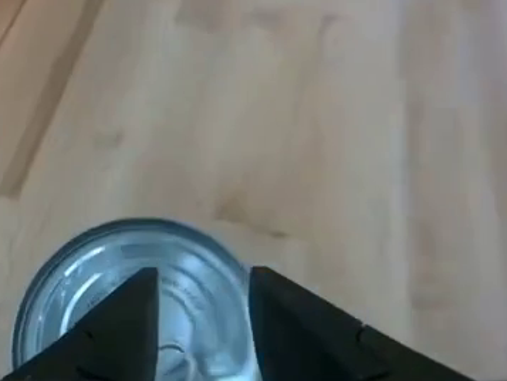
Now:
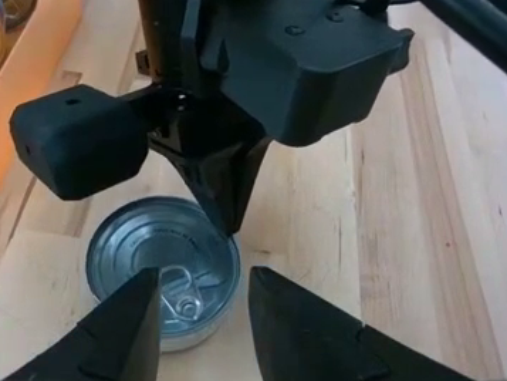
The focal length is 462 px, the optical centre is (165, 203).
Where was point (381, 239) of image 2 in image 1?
[437, 224]
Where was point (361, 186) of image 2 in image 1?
[411, 150]
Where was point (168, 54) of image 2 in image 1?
moved
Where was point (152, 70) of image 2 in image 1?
moved
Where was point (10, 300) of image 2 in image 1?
out of view
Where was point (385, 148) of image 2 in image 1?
[443, 100]
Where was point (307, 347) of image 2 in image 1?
on the gripper
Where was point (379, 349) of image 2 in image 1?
on the gripper
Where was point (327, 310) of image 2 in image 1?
on the gripper
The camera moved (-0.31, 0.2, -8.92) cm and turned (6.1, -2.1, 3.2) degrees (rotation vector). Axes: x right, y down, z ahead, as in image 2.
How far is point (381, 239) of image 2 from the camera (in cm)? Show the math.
Match in image 1: (437, 224)
Lens distortion: small
With the camera's turn undone = (437, 224) rotated by (-6.1, 2.1, -3.2) degrees = (465, 258)
Shift in x = 465 − 381 = 84 px
Pixels from centre = 465 − 165 = 300 px
Depth = (focal length × move right − pixels from centre × move ahead) / shift = (462 × (-0.31) − 300 × (-8.92)) / 84 = (-143.22 − (-2676)) / 84 = 2532.78 / 84 = 30.2 cm
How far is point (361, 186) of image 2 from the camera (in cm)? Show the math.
Match in image 1: (411, 150)
Lens distortion: small
With the camera's turn undone = (411, 150) rotated by (-6.1, 2.1, -3.2) degrees = (429, 185)
Shift in x = 429 − 361 = 68 px
Pixels from centre = 429 − 165 = 264 px
Depth = (focal length × move right − pixels from centre × move ahead) / shift = (462 × (-0.31) − 264 × (-8.92)) / 68 = (-143.22 − (-2354.88)) / 68 = 2211.66 / 68 = 32.5 cm
